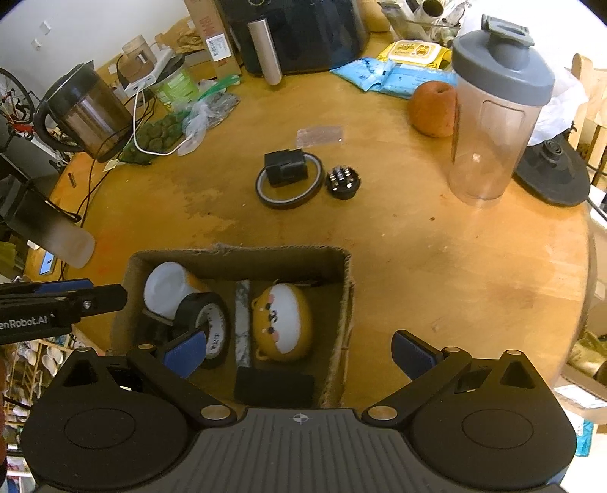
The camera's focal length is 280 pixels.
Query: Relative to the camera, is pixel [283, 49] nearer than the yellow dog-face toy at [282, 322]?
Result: No.
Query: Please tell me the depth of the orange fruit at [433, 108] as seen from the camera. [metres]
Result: Approx. 0.283 m.
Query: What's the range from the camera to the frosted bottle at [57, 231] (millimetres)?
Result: Approx. 352 mm.
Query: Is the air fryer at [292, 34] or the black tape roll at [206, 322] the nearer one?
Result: The black tape roll.
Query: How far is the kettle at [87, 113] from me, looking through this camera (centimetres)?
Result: Approx. 46.9 cm.
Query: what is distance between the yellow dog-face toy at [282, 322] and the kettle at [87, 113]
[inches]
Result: Approx. 27.0 in.
